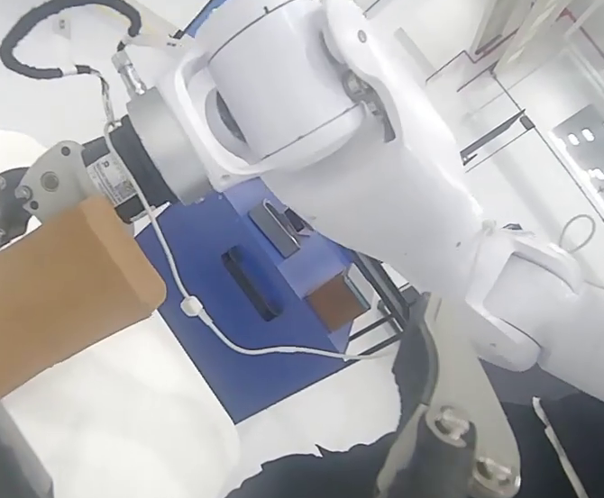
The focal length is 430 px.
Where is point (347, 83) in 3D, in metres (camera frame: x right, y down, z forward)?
(0.024, -0.090, 0.250)

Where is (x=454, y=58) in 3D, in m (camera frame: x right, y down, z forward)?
(2.233, -2.819, 7.114)

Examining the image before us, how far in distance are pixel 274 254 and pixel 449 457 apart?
0.694 m

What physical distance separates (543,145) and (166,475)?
23.552ft

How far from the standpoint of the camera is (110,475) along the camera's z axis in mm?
397

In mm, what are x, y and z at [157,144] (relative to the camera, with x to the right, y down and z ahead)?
(-82, -60, 240)

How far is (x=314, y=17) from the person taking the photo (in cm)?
24.3

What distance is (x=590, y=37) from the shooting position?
6.507 meters

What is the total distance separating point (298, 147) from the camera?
25.2 centimetres

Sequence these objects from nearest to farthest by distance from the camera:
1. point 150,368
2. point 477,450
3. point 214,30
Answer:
point 477,450 → point 214,30 → point 150,368

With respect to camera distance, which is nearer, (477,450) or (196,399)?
(477,450)

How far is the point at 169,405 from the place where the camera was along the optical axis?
53.2cm

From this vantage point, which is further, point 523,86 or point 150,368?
point 523,86

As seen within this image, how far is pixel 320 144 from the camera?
0.828ft

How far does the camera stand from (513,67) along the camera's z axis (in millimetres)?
6907

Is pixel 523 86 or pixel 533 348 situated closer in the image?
pixel 533 348

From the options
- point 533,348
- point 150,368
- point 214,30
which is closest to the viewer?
point 214,30

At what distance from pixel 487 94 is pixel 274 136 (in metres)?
7.572

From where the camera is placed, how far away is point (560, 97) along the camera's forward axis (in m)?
6.615

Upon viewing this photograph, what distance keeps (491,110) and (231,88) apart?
7.496 metres

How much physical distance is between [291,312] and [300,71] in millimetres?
524

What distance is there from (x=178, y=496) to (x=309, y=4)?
489 millimetres

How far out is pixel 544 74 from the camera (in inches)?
264.16
